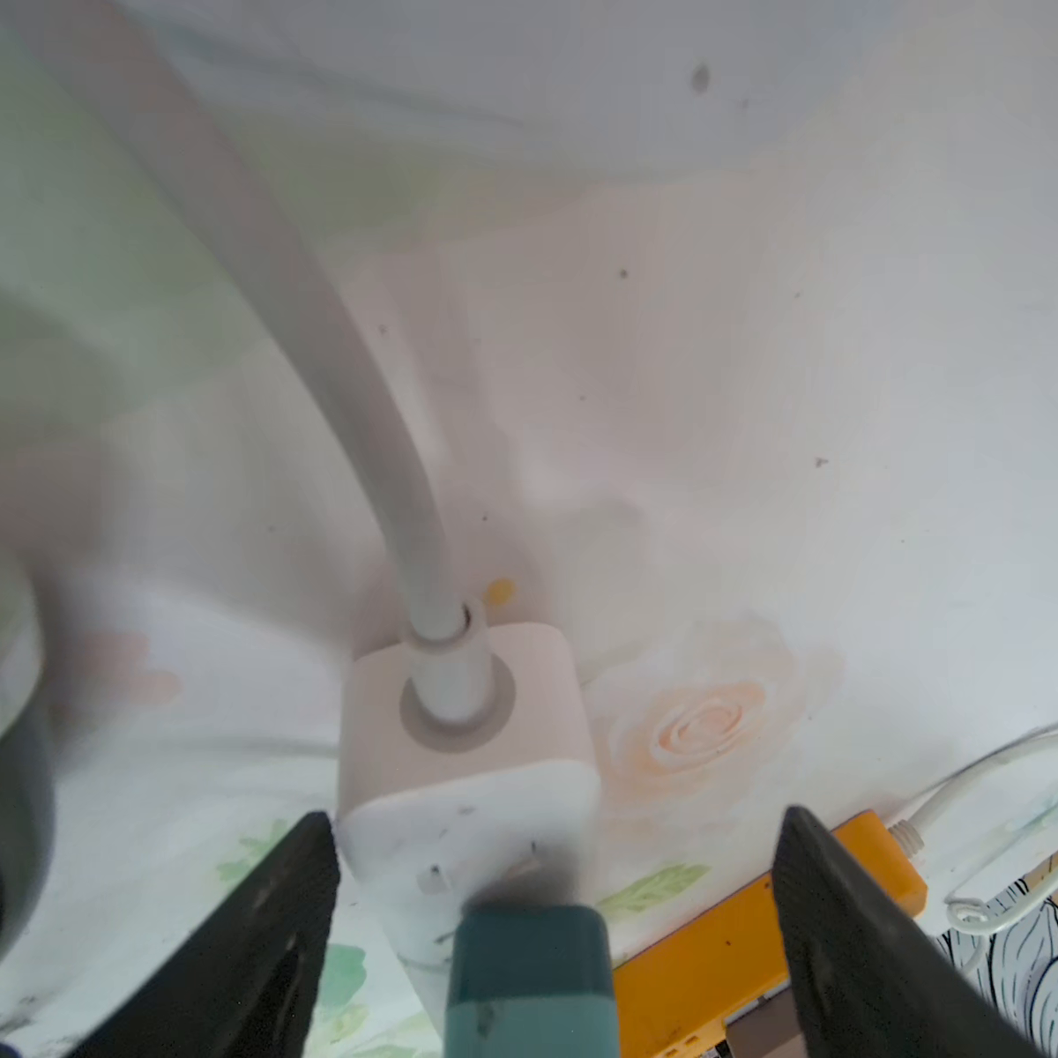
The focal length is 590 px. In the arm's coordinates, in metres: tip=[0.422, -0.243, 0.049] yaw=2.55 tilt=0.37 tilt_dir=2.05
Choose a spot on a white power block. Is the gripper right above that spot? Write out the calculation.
White power block: at (468, 760)
Going straight down, the gripper lands at: (562, 847)
Offset right in the picture ≈ -0.012 m
Offset up in the picture ≈ 0.021 m
Picture right, in the arm's axes = (cos(yaw), sin(yaw)) = (cos(2.55), sin(2.55)) = (-0.830, 0.558)
Picture up, in the arm's axes = (-sin(yaw), cos(yaw)) = (-0.558, -0.830)
Move = offset right × picture right + offset up × picture up = -0.012 × (-0.830, 0.558) + 0.021 × (-0.558, -0.830) = (-0.002, -0.024) m
Target = tip + move = (0.422, -0.243) + (-0.002, -0.024) = (0.420, -0.267) m
Distance to move = √((-0.002)² + (-0.024)²) = 0.024 m
Lined up (within 0.02 m)? 0.024 ≥ 0.02, so no
